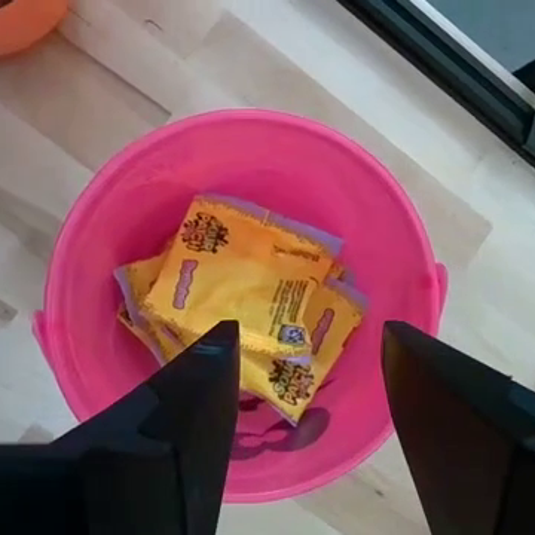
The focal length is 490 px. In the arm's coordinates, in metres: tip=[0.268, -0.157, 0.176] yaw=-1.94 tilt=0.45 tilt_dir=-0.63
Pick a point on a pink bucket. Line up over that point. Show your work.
Pink bucket: at (265, 156)
Spot straight below the gripper: (267, 323)
Error right in the picture ~ -0.005 m
Error up in the picture ~ 0.071 m
Picture right, in the arm's axes = (cos(yaw), sin(yaw)) = (cos(-1.94), sin(-1.94)) = (-0.361, -0.933)
Picture up, in the arm's axes = (-sin(yaw), cos(yaw)) = (0.933, -0.361)
Move = error right * picture right + error up * picture up = -0.005 * (-0.361, -0.933) + 0.071 * (0.933, -0.361) = (0.068, -0.021) m
New position = tip + move = (0.268, -0.157) + (0.068, -0.021) = (0.336, -0.178) m
Distance to move = sqrt(0.068**2 + (-0.021)**2) = 0.071 m
Lined up before moving (within 0.02 m)? 0.071 >= 0.02, so no
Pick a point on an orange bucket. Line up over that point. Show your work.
Orange bucket: at (14, 21)
Spot straight below the gripper: (267, 323)
Error right in the picture ~ -0.125 m
Error up in the picture ~ 0.145 m
Picture right, in the arm's axes = (cos(yaw), sin(yaw)) = (cos(-1.94), sin(-1.94)) = (-0.361, -0.933)
Picture up, in the arm's axes = (-sin(yaw), cos(yaw)) = (0.933, -0.361)
Move = error right * picture right + error up * picture up = -0.125 * (-0.361, -0.933) + 0.145 * (0.933, -0.361) = (0.180, 0.064) m
New position = tip + move = (0.268, -0.157) + (0.180, 0.064) = (0.448, -0.093) m
Distance to move = sqrt(0.180**2 + 0.064**2) = 0.191 m
Lined up before moving (within 0.02 m)? 0.191 >= 0.02, so no
